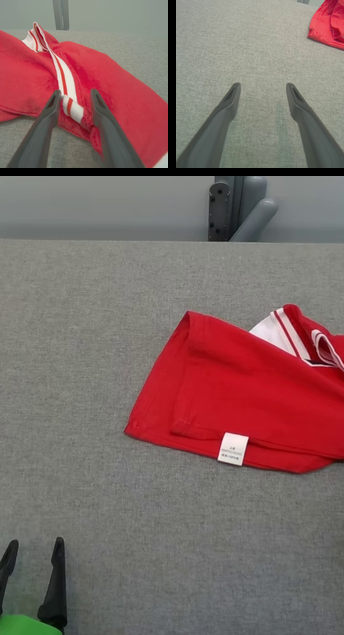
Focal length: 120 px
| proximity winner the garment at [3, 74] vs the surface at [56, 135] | the surface at [56, 135] |
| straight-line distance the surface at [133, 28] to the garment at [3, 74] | 0.60 metres |
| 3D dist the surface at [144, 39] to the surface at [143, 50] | 0.05 metres |
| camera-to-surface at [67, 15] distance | 0.54 metres |
